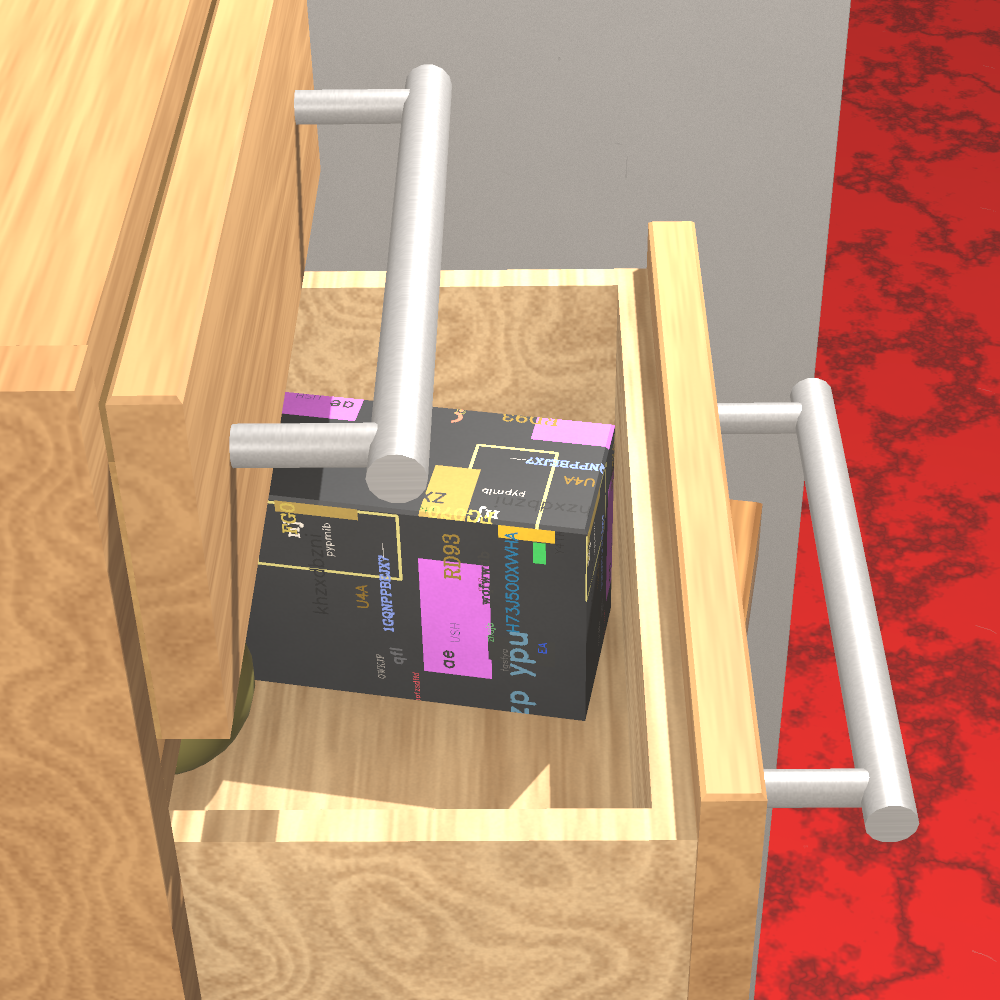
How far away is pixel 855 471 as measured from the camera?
1.886 m

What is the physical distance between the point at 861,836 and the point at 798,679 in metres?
0.174

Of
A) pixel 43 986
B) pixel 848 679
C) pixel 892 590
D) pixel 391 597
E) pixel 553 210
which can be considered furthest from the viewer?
pixel 892 590

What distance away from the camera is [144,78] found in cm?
36.7

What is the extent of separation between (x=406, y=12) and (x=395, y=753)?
1.751ft

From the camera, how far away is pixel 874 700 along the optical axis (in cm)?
43.0

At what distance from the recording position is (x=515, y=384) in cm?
54.6

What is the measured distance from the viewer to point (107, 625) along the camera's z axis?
318 mm

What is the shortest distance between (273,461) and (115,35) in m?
0.089

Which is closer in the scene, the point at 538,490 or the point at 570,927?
the point at 570,927

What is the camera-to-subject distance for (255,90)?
397 millimetres

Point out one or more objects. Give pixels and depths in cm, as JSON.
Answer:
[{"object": "box", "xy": [443, 567], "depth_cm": 46.2}]

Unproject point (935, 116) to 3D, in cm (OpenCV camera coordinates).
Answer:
(52.1, -45.9, 242.2)

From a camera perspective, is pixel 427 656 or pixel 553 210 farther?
pixel 553 210

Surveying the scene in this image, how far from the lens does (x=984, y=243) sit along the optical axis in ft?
7.203

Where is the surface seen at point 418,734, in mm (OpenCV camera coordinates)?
(-19, 56, 482)

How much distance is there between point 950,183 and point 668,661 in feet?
6.501

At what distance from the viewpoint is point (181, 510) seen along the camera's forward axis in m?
0.326
